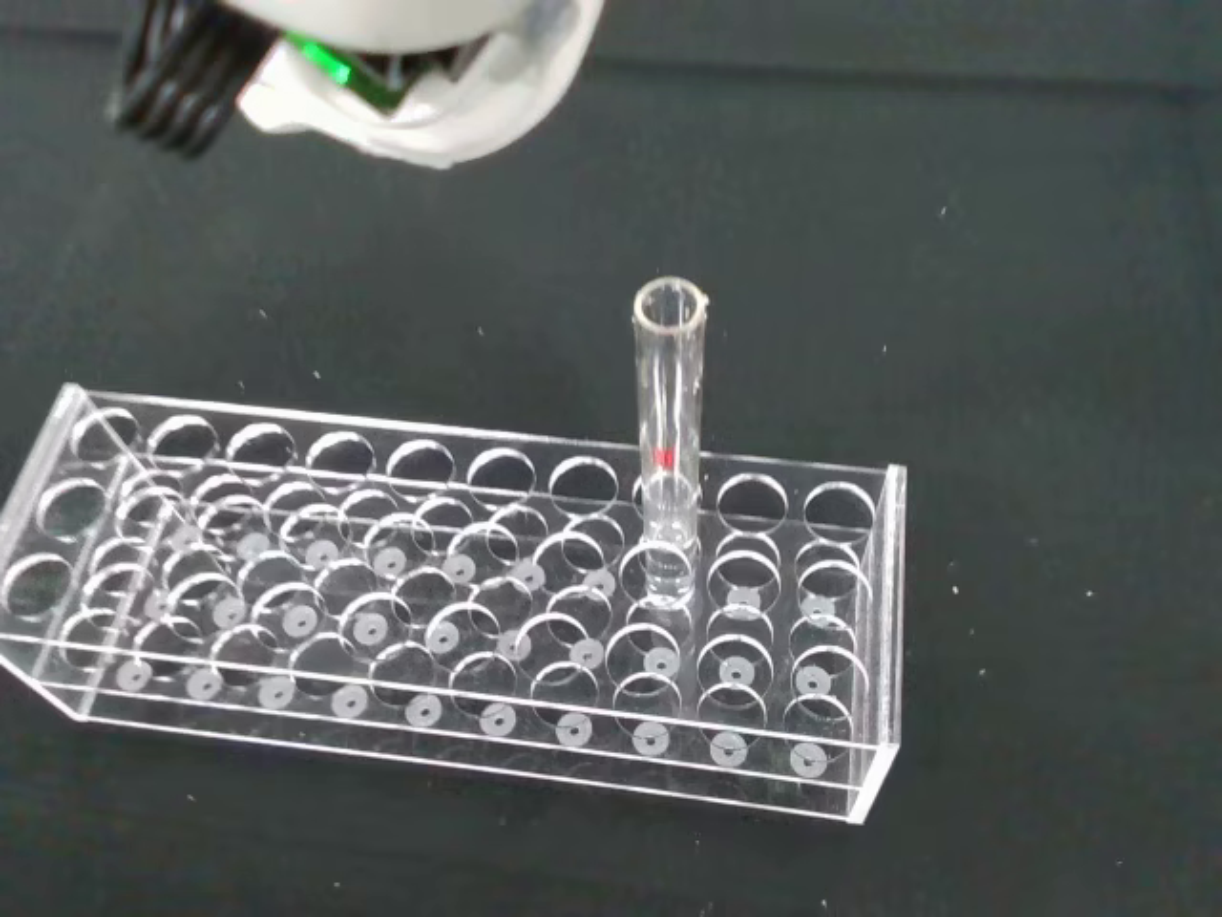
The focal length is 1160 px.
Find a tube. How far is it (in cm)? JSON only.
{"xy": [673, 306], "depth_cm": 26.6}
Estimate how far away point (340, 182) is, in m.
0.494
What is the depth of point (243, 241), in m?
0.479
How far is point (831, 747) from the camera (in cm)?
35.4
